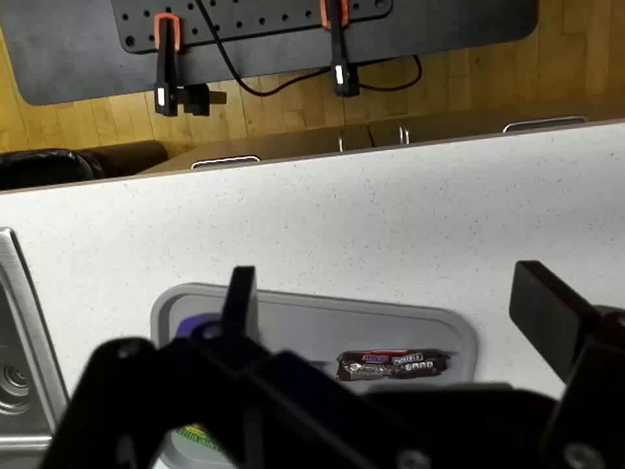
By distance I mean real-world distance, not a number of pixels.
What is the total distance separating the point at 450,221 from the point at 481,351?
177 mm

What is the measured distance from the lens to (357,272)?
58.9 centimetres

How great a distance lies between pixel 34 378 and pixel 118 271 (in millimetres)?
230

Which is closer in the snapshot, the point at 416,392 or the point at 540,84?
the point at 416,392

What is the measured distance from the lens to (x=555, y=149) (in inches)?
20.73

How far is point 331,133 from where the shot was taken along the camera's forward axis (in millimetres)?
1291

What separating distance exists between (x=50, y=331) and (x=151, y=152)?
2.659 ft

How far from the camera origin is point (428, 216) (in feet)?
1.84

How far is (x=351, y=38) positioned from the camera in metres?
0.51

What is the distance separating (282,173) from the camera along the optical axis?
559 millimetres

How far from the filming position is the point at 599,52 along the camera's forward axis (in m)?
1.27

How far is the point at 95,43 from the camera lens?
0.54 metres

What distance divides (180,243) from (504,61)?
3.573ft

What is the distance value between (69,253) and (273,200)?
28.2cm

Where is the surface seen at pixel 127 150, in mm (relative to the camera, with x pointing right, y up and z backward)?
(-496, 224, -1252)

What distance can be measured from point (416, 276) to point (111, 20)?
1.529 feet

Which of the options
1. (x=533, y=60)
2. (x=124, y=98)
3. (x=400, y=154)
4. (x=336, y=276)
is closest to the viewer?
(x=400, y=154)

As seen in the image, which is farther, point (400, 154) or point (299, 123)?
point (299, 123)

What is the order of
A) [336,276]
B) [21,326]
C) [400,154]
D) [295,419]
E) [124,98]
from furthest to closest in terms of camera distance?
[124,98] > [21,326] > [336,276] > [400,154] > [295,419]

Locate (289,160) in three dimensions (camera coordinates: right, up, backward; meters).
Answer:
(-0.028, 0.087, -0.559)

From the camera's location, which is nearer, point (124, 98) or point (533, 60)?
point (533, 60)

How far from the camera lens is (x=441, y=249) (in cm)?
57.1

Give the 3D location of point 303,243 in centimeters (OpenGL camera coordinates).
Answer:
(-1.2, -1.2, -58.3)
